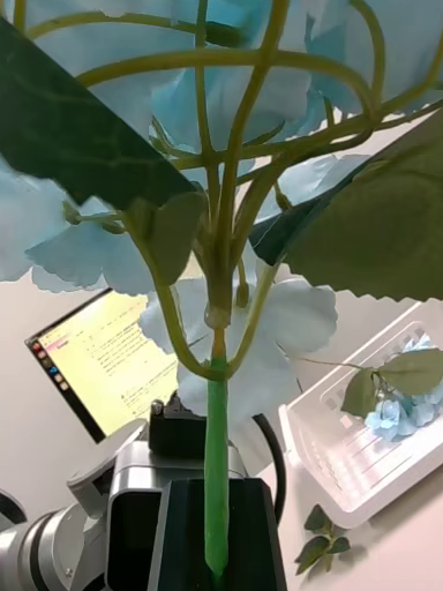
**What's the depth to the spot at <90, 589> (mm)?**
186 millimetres from the camera.

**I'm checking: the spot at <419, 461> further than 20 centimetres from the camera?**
yes

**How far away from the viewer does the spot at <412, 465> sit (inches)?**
It's about 22.4 inches away.

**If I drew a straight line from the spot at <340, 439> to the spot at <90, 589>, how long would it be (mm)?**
My estimate is 700 millimetres.

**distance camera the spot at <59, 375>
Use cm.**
187.7 centimetres from the camera.

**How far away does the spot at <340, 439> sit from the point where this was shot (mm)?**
Estimated at 821 millimetres.

